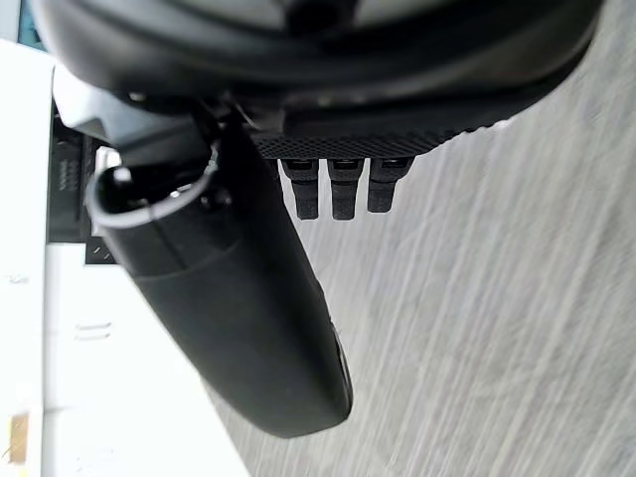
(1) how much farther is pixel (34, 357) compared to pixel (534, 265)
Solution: 26.8 in.
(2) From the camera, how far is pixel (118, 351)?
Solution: 56.8 in.
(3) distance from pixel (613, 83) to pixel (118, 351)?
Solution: 75.3 in.
